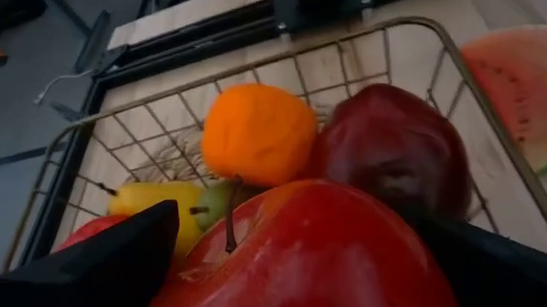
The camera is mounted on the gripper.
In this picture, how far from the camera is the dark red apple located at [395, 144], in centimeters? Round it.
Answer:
15 cm
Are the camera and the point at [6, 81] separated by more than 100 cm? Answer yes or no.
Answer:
Yes
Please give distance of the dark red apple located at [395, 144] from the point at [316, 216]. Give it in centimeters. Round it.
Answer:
9 cm
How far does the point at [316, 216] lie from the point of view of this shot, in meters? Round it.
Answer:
0.07 m
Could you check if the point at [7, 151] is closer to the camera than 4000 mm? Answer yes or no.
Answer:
Yes
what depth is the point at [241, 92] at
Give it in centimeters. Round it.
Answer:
18 cm
